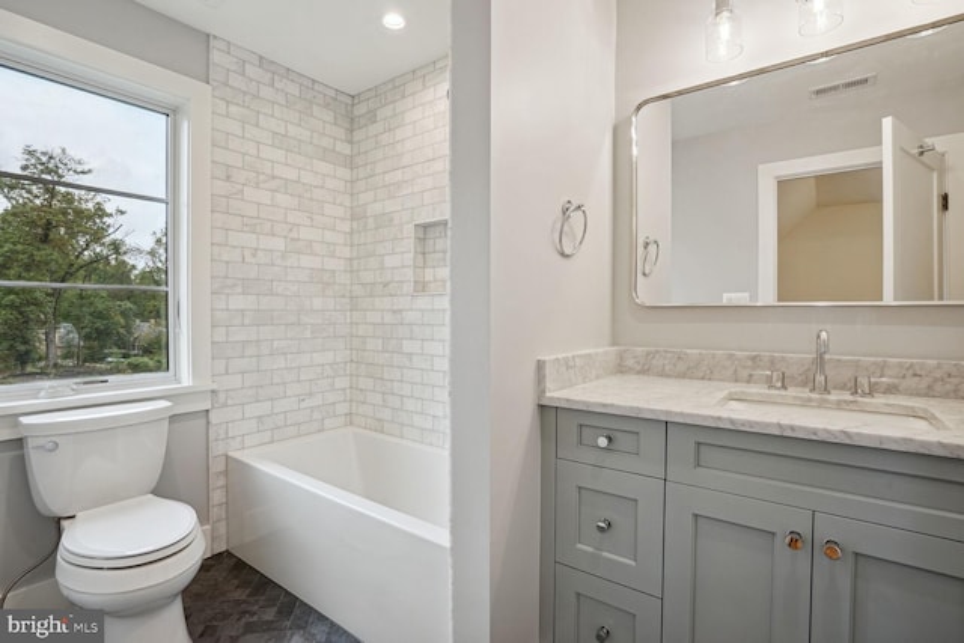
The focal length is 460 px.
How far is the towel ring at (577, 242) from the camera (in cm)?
161.4
